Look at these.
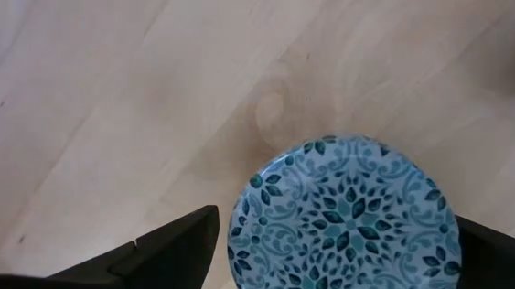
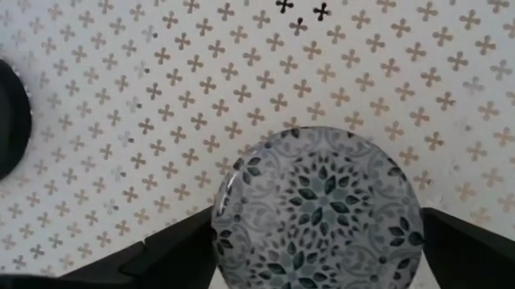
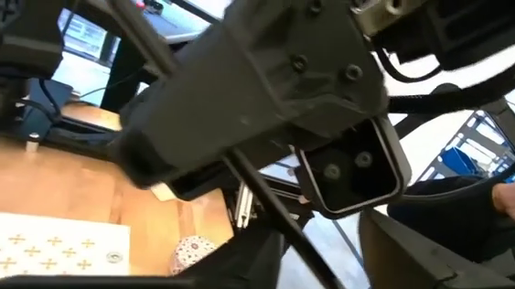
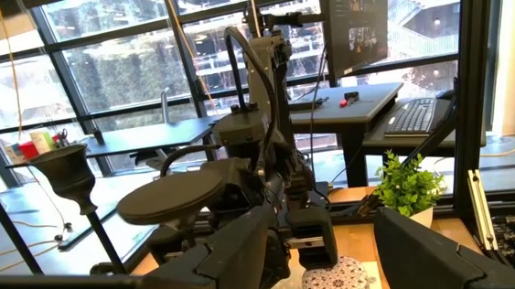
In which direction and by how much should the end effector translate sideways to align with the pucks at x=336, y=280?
Right by 3.1 cm.

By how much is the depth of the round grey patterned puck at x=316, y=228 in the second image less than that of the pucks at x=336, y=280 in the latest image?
18.8 cm.

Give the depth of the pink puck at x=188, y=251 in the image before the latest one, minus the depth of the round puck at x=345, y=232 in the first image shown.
30.0 cm.

